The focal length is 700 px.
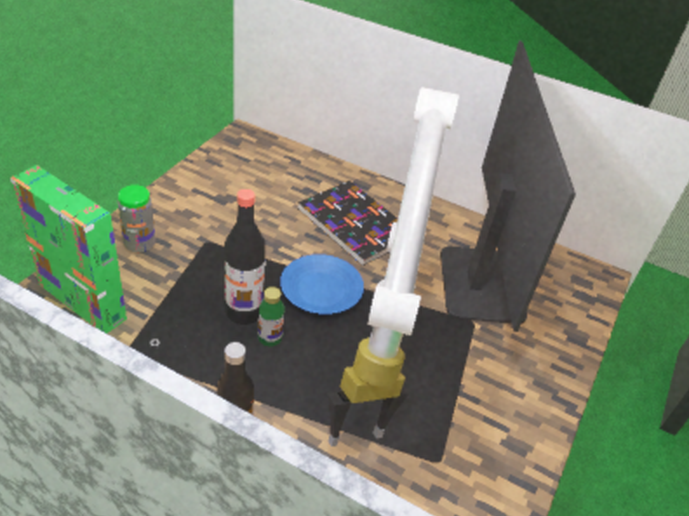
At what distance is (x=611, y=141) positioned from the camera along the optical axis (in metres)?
1.48

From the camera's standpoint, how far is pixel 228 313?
4.544 ft

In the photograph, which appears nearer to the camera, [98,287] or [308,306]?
[98,287]

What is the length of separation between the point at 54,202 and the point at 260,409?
512 mm

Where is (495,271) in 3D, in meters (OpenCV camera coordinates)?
(0.332, 0.031, 1.571)

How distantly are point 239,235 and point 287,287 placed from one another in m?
0.24

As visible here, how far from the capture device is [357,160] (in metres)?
1.82

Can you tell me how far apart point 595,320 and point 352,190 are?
24.80 inches

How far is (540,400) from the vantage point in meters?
1.33

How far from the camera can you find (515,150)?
137.5 centimetres

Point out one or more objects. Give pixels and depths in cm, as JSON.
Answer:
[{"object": "bottle", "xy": [244, 264], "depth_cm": 127.6}, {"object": "box", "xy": [72, 247], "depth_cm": 121.2}, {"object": "jar", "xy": [136, 218], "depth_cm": 143.4}, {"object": "book", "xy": [352, 221], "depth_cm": 163.4}]

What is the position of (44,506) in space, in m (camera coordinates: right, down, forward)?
(-0.416, 0.345, 0.945)

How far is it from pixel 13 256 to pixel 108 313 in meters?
1.50

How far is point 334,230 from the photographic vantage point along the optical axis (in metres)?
1.60

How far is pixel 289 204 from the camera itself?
1686mm

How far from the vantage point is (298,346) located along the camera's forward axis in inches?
53.67

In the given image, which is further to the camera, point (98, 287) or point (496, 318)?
point (496, 318)
